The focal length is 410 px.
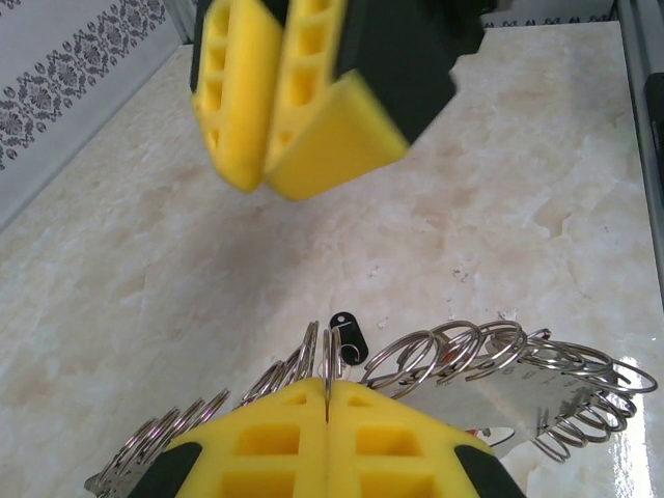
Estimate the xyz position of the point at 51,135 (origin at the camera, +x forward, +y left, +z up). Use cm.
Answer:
(60.3, 40.9, 17.5)

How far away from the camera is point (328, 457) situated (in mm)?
61

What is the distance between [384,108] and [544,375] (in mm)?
82

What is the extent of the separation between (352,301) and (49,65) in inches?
22.83

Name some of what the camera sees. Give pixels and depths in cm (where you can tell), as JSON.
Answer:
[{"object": "keyring", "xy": [472, 358]}, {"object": "black-headed key", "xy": [348, 334], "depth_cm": 32.7}]

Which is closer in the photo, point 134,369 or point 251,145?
point 251,145

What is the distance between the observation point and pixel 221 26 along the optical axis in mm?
135

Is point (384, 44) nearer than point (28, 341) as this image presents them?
Yes

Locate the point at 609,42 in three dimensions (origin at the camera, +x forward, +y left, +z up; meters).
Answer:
(0.497, -0.350, 0.259)

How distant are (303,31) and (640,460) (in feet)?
0.981

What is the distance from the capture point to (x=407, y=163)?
441mm

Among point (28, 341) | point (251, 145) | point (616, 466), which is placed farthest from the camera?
point (28, 341)

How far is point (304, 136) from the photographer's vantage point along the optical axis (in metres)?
0.106

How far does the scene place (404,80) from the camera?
0.362 ft

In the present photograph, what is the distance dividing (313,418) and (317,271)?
0.306 m

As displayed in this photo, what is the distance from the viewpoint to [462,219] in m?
0.380

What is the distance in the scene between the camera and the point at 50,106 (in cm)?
59.7

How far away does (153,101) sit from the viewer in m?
0.655
